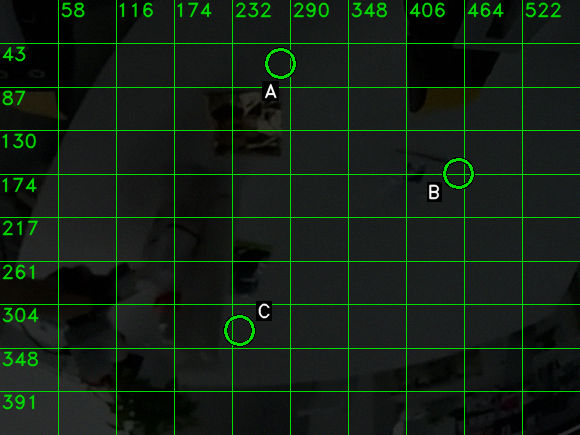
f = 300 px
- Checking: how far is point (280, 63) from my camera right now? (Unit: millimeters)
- 204 millimeters
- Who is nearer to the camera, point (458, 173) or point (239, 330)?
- point (458, 173)
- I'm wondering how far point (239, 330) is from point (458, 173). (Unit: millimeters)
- 546 millimeters
